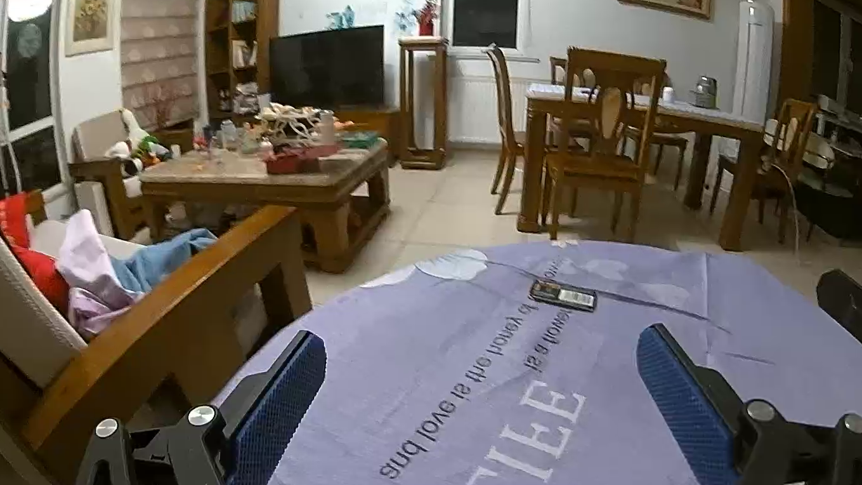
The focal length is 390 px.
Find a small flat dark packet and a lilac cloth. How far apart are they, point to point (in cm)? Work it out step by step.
Small flat dark packet: at (563, 295), depth ~ 36.5 cm
Lilac cloth: at (465, 409), depth ~ 23.5 cm
Offset across the image ~ 10.3 cm
Depth offset = 36.5 - 23.5 = 13.0 cm
Total distance = sqrt(offset across the image**2 + depth offset**2) = sqrt(10.3**2 + 13.0**2) = 16.6 cm
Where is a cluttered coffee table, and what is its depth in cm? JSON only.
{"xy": [268, 181], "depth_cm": 152.6}
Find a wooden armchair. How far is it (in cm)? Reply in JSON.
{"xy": [173, 308], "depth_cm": 56.3}
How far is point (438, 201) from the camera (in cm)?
257.8
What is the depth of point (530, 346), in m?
0.300
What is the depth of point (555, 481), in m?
0.183
